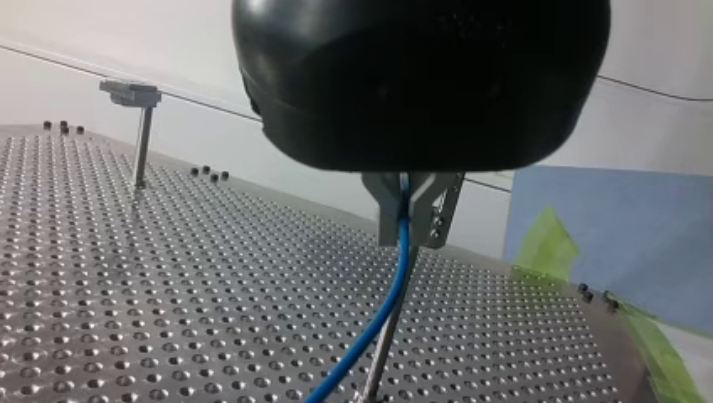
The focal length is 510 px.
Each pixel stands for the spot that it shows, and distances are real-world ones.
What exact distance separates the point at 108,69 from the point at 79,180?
86.0cm

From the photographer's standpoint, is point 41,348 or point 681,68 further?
point 681,68

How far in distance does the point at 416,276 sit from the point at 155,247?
0.253m

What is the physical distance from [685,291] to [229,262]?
70.4 cm

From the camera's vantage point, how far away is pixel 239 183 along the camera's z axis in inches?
27.96

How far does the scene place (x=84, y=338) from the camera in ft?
0.979

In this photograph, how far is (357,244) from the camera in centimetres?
58.6

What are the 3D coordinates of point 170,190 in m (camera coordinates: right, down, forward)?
(-0.224, -0.031, 0.599)

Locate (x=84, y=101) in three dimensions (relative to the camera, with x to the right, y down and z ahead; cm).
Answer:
(-70.3, -29.4, 130.0)

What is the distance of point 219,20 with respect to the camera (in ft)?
4.521

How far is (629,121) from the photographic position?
3.782 ft

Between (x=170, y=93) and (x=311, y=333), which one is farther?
(x=170, y=93)

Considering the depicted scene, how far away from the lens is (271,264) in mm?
465

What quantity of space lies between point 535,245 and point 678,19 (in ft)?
2.534

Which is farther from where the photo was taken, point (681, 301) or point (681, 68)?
point (681, 68)

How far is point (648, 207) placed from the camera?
0.935m

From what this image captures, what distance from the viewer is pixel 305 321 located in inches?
14.90
